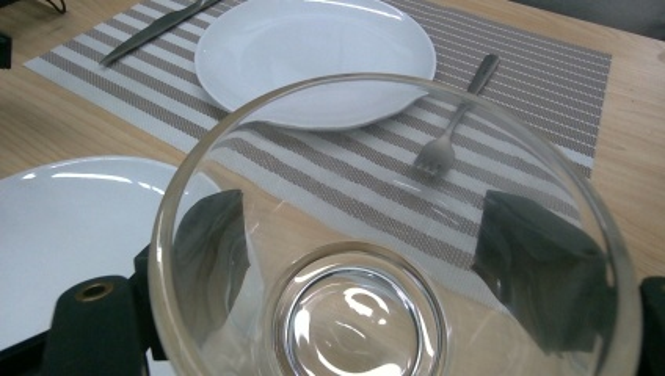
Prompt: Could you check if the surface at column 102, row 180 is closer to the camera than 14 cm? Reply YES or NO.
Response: NO.

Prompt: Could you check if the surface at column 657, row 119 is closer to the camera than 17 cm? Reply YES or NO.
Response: NO.

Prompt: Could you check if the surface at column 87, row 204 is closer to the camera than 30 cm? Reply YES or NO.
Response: YES.

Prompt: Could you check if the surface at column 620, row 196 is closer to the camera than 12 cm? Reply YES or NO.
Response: NO.

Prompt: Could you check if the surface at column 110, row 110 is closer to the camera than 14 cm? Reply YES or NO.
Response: NO.

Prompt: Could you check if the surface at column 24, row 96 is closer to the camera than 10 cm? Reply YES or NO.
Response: NO.

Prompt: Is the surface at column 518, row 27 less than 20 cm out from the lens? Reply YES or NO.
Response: NO.

